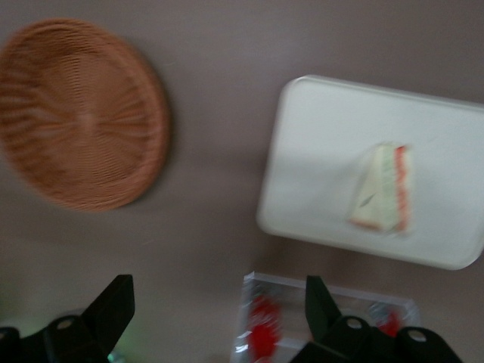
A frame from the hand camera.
length estimate for the sandwich - 6 inches
breadth of the sandwich - 3 inches
